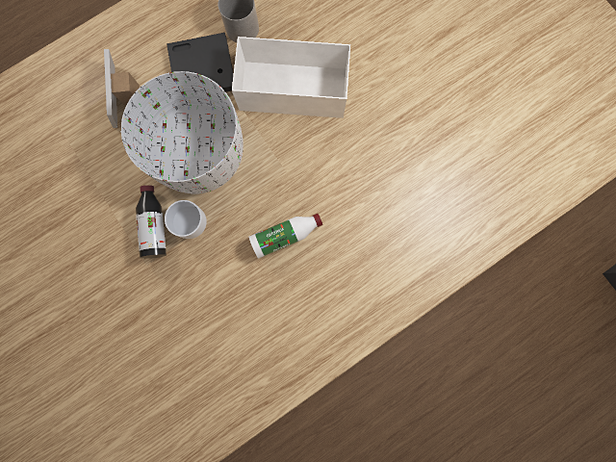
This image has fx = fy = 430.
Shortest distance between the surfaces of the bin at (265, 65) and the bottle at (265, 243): 24.4 centimetres
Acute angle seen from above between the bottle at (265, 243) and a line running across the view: 23°
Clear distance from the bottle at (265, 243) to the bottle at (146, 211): 19.1 centimetres
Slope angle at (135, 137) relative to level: 88°
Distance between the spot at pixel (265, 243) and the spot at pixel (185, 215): 21.3 centimetres
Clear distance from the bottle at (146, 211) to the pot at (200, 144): 1.8 centimetres
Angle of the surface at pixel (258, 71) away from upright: 90°
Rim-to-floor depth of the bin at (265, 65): 10.1 centimetres
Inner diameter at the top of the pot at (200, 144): 23.6 centimetres
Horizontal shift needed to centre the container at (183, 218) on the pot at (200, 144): 17.9 centimetres
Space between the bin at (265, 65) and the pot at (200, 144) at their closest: 1.9 centimetres
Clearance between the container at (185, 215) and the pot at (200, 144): 2.1 centimetres
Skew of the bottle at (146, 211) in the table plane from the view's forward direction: 6°
